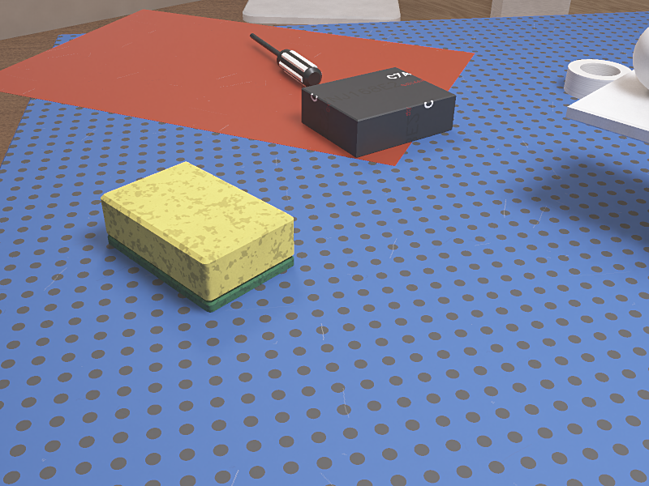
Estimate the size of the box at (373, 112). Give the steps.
Actual size ≈ 10.6 cm
Opposite edges: (309, 127), (453, 94)
Size in the image = √((453 − 309)² + (127 − 94)²) = 148 px
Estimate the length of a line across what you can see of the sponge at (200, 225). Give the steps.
Actual size ≈ 6.4 cm
Opposite edges: (163, 280), (230, 183)
Size in the image = √((230 − 163)² + (280 − 183)²) = 118 px
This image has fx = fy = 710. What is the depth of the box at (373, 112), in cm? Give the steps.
Distance = focal length × actual size / size in the image = 710 × 10.6 / 148 = 50.9 cm
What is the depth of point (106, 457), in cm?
26.8
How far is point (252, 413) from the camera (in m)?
0.288
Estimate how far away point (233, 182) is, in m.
0.452
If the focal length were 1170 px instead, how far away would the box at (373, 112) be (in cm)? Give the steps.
Distance = focal length × actual size / size in the image = 1170 × 10.6 / 148 = 83.8 cm
